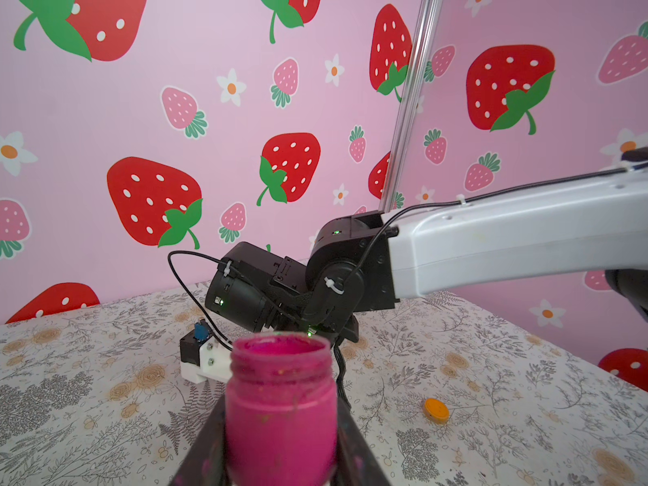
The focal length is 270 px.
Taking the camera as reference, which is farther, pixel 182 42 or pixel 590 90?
pixel 590 90

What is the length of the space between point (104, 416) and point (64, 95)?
1.553 ft

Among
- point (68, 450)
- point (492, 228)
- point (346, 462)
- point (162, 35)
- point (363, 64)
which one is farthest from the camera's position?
point (363, 64)

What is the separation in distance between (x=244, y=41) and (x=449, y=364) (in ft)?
2.314

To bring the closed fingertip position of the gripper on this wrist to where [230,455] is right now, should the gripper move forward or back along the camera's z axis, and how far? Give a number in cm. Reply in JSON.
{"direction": "back", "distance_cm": 2.6}

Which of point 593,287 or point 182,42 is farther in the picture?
point 593,287

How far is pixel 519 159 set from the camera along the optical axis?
0.700 m

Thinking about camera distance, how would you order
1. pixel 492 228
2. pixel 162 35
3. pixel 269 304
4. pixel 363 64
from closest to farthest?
pixel 492 228 → pixel 269 304 → pixel 162 35 → pixel 363 64

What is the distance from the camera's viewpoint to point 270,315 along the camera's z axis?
22.6 centimetres

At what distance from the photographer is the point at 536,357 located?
0.567 m

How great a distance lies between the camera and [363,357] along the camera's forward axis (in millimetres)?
484

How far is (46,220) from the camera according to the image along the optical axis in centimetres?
43.2

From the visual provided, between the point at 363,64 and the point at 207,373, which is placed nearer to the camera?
the point at 207,373

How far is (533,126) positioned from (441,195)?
24.4 cm

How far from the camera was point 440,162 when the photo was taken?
0.846 metres

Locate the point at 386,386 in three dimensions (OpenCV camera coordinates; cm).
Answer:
(9.5, 20.9, 43.0)

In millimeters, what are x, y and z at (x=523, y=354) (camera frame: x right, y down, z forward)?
(378, 203, 568)

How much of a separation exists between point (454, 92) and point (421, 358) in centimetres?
65.6

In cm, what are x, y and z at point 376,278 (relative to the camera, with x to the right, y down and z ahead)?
(3.5, 2.4, 19.2)

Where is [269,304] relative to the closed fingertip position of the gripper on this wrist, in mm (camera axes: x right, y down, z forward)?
(-34, -5, 127)

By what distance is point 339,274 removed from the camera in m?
0.192

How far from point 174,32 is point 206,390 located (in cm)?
57.6

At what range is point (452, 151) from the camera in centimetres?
81.4

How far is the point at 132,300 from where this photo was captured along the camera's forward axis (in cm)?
51.2

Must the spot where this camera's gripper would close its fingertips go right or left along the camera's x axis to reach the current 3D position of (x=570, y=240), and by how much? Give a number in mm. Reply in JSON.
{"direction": "right", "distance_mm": 160}

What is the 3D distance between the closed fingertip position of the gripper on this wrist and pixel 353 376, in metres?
0.383

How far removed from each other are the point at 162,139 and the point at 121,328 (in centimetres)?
34.9
